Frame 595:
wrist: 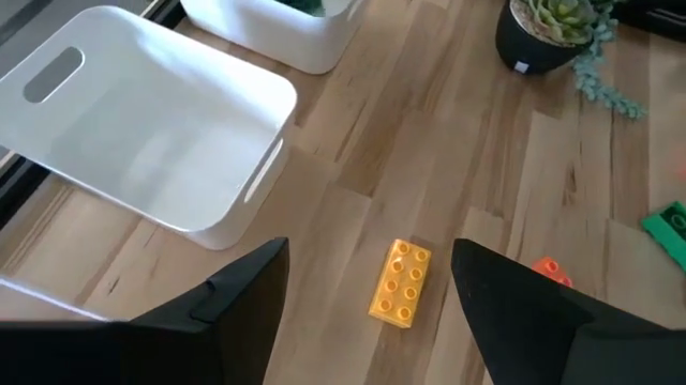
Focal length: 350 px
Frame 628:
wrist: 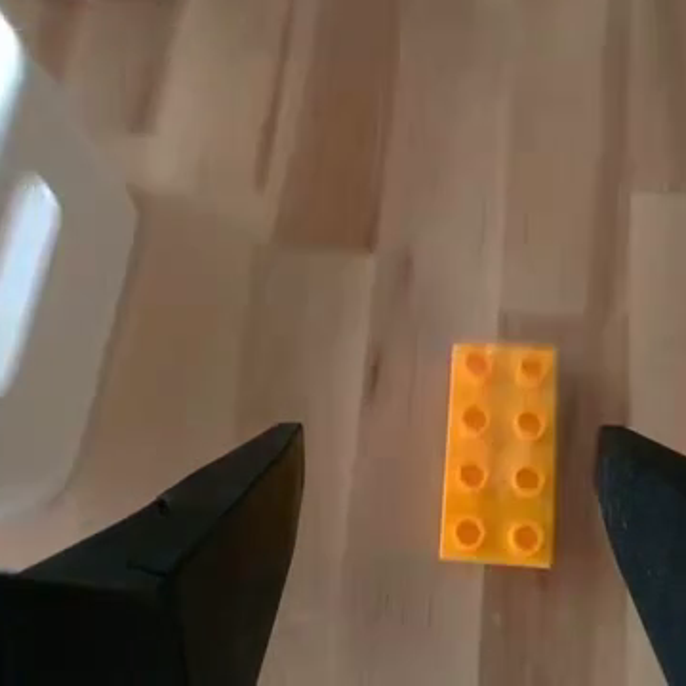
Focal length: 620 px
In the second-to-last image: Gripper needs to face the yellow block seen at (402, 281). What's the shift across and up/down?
3.4 cm right, 10.0 cm down

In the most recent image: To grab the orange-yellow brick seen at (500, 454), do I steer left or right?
right

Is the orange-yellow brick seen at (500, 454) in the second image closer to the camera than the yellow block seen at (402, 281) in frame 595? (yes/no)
yes

